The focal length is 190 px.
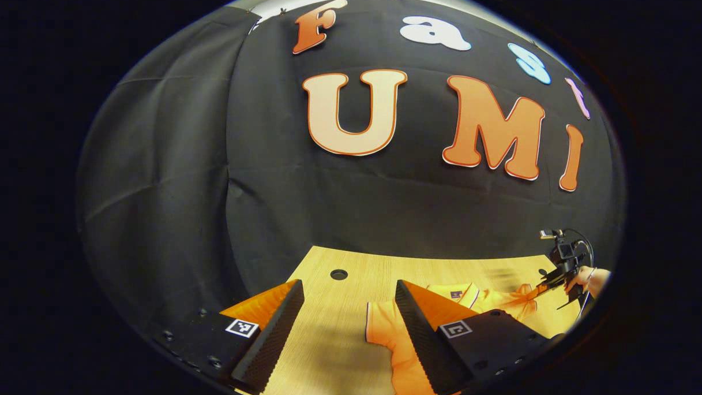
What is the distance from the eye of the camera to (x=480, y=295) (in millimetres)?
427

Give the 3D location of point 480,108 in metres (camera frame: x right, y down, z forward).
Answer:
(0.360, -0.287, 0.362)

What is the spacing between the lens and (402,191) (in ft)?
1.772

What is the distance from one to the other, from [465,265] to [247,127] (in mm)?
950

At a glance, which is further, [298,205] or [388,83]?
[298,205]

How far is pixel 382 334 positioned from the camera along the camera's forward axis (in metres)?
0.311

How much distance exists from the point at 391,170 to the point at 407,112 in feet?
0.650

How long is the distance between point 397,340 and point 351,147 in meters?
0.600

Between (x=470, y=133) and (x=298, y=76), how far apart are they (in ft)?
1.874

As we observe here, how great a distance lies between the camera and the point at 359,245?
66.5 centimetres

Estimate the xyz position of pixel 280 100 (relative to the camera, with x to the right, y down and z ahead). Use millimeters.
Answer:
(-237, -374, 507)

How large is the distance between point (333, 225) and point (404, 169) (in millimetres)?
337

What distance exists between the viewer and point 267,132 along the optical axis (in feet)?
1.754

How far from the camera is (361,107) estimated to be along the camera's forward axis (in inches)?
18.63

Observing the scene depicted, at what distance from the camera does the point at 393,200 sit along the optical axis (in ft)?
1.836

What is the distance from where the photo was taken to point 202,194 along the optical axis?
1.493 feet

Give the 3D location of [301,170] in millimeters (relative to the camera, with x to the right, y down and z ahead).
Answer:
(-167, -105, 609)

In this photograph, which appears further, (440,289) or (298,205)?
(298,205)

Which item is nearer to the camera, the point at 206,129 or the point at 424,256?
the point at 206,129

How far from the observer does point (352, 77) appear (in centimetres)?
43.9

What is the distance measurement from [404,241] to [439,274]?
0.185 m
